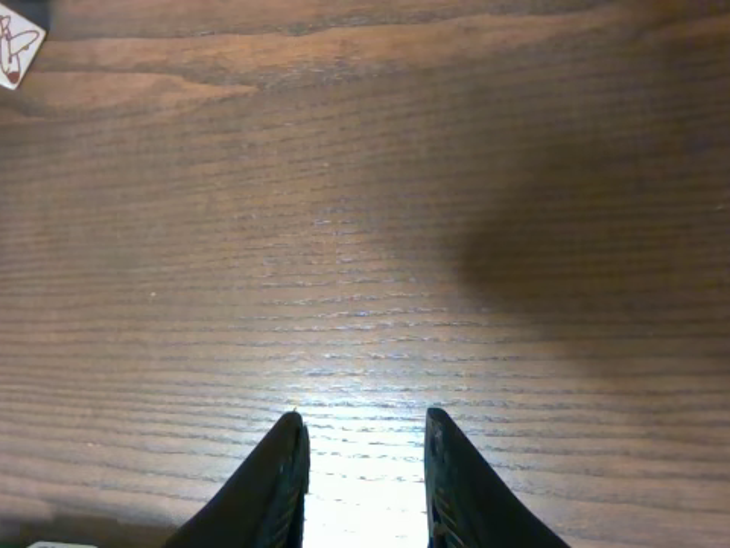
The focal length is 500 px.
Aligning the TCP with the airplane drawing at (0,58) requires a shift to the left.
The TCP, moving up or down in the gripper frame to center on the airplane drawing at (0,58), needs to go 3 in up.
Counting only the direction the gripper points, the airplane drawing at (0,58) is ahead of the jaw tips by 6 in.
